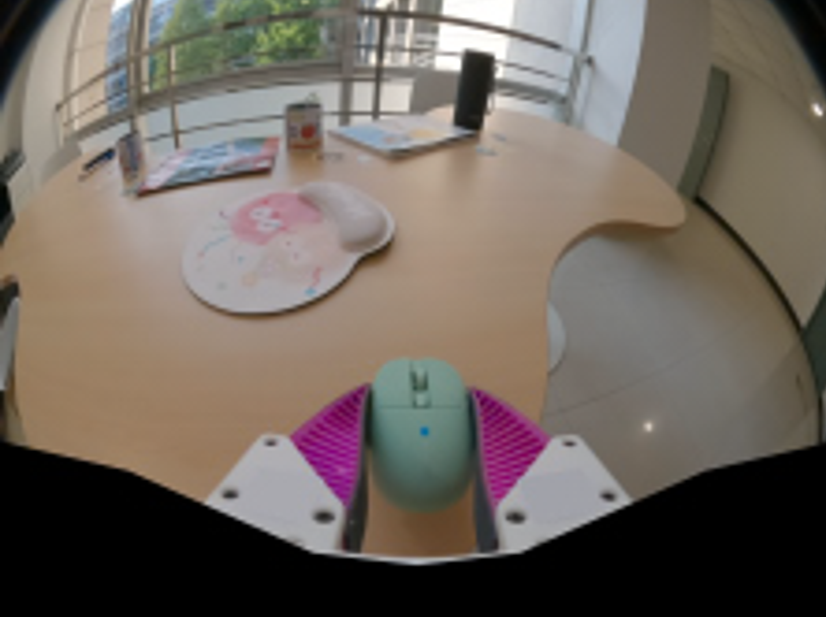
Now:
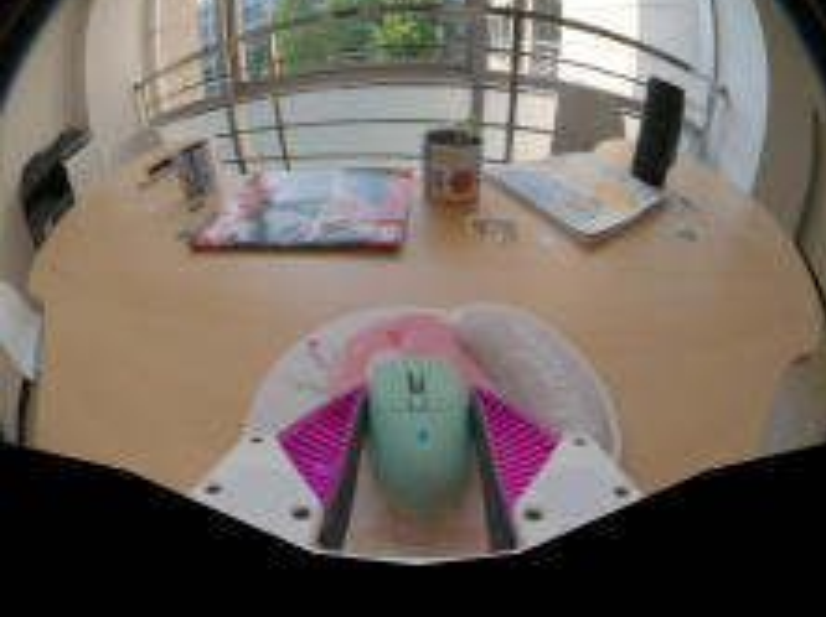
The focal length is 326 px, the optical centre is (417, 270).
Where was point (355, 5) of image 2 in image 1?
[244, 14]
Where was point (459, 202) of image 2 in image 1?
[307, 145]
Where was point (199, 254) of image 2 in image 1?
[142, 198]
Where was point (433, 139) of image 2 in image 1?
[291, 109]
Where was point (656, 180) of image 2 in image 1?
[474, 125]
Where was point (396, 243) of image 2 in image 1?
[268, 168]
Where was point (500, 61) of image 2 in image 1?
[367, 56]
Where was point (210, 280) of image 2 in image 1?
[152, 206]
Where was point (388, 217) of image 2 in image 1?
[263, 158]
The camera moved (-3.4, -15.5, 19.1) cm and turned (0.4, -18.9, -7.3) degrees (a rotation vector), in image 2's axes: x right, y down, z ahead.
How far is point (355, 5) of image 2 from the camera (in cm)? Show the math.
In image 1: (244, 14)
Lens distortion: too large to triangulate
Depth: about 126.9 cm
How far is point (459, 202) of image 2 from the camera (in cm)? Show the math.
In image 1: (307, 145)
Lens distortion: too large to triangulate
Depth: about 38.4 cm
